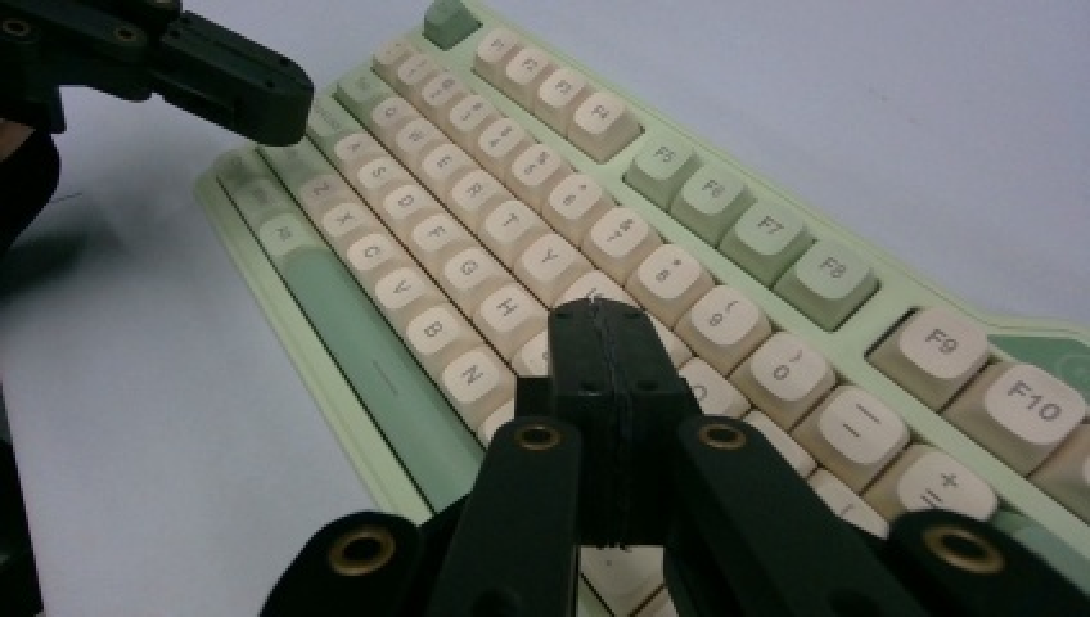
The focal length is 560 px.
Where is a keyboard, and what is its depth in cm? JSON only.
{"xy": [487, 194], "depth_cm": 17.9}
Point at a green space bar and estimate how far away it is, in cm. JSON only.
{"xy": [438, 448], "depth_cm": 13.9}
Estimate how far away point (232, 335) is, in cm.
20.2
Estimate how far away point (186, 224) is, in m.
0.236
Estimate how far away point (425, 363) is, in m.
0.154
